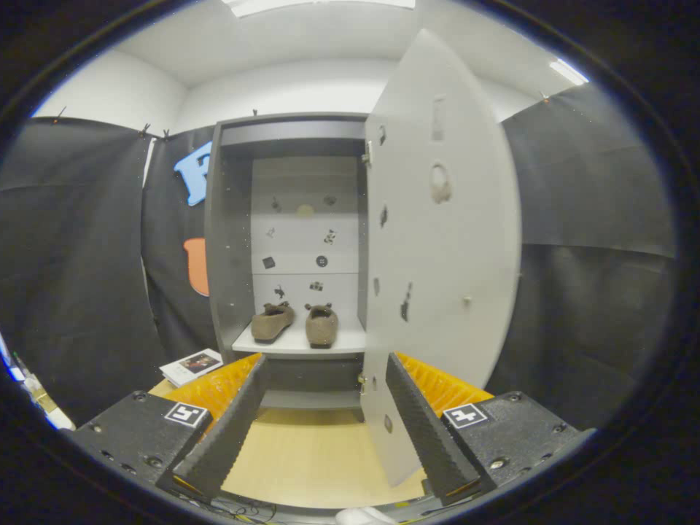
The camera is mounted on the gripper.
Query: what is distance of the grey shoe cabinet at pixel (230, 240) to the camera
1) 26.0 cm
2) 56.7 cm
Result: 2)
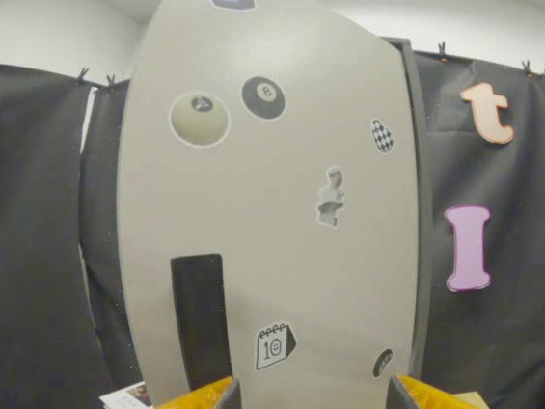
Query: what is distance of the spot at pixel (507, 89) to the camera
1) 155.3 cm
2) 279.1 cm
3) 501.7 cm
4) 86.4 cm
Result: 4)
